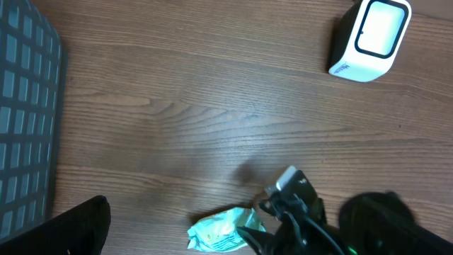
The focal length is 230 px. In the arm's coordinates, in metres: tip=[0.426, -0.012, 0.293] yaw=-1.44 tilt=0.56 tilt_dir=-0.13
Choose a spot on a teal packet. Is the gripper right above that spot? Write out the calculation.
Teal packet: at (214, 236)
Going straight down, the gripper lands at: (198, 162)
Error right in the image: about 0.024 m
Error up in the image: about -0.107 m
Image right, in the arm's axes = (cos(yaw), sin(yaw)) = (cos(-1.44), sin(-1.44)) = (0.130, -0.991)
Image up, in the arm's axes = (-sin(yaw), cos(yaw)) = (0.991, 0.130)
Move = error right * image right + error up * image up = 0.024 * (0.130, -0.991) + (-0.107) * (0.991, 0.130) = (-0.103, -0.038) m
Target = tip + move = (0.426, -0.012) + (-0.103, -0.038) = (0.323, -0.050) m
Distance to move = sqrt((-0.103)^2 + (-0.038)^2) = 0.110 m
Lined up (within 0.02 m)? 0.110 >= 0.02, so no
